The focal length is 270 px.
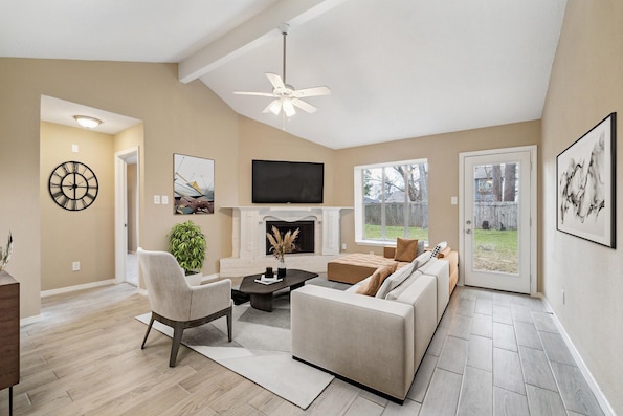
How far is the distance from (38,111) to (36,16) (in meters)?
1.06

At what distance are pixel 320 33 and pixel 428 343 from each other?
131 inches

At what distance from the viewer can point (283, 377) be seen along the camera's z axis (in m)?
1.98

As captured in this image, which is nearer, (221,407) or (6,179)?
(221,407)

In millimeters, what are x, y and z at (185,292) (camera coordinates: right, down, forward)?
(-1019, 692, 2243)

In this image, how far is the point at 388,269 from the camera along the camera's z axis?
8.29 ft

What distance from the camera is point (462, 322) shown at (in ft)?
9.69

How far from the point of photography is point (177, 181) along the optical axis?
4.29m

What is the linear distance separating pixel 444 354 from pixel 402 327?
0.99 metres

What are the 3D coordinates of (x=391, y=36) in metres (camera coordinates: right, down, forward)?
(0.83, -1.79, 2.88)

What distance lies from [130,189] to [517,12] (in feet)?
26.7

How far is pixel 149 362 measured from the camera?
7.32 feet

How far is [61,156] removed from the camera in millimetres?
4074

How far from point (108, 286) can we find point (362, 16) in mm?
5117

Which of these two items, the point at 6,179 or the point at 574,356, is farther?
the point at 6,179

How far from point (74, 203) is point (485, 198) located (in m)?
6.22

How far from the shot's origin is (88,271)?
14.1ft

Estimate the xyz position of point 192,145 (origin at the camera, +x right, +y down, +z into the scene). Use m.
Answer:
(-1.91, -1.00, 4.47)

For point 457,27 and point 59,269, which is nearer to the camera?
point 457,27

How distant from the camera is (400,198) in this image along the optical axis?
5394mm

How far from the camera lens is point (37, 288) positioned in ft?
10.1

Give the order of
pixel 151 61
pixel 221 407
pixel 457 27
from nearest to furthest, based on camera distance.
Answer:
pixel 221 407, pixel 457 27, pixel 151 61

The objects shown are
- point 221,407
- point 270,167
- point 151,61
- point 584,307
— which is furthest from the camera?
point 270,167
